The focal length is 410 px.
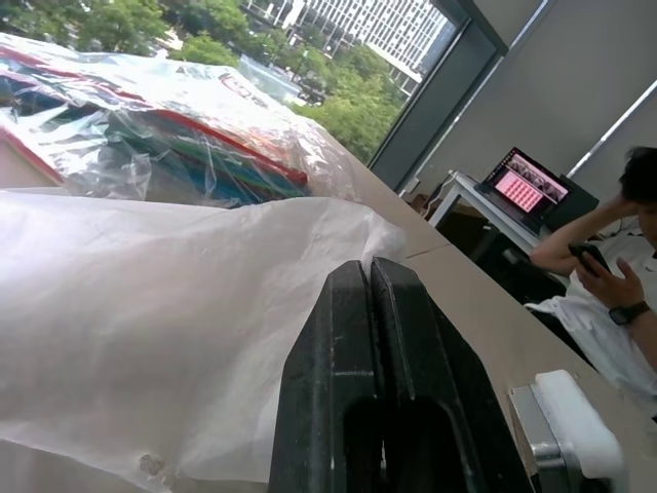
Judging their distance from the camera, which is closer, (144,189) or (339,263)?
(339,263)

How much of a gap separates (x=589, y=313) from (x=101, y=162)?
41.56 inches

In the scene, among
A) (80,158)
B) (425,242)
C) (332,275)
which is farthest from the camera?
(425,242)

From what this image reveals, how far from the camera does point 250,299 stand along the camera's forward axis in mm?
107

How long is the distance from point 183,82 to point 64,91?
0.163 m

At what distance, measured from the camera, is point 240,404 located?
93 millimetres

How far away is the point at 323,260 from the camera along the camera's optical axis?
4.46 inches

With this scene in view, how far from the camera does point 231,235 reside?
11.2cm

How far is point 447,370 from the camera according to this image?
6.2 cm

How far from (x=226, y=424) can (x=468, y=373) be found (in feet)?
0.189

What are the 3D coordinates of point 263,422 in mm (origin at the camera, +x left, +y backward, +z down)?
(14, -89, 39)

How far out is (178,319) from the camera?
103 millimetres

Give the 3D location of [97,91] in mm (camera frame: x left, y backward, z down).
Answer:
(186, -325, -126)

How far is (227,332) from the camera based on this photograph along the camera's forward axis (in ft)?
0.338

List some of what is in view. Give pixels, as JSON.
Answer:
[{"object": "white fabric", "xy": [155, 309]}, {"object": "laptop", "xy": [524, 185]}]

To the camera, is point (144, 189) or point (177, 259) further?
point (144, 189)

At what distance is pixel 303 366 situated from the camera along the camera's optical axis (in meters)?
0.065

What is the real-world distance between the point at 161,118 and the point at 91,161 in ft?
0.219
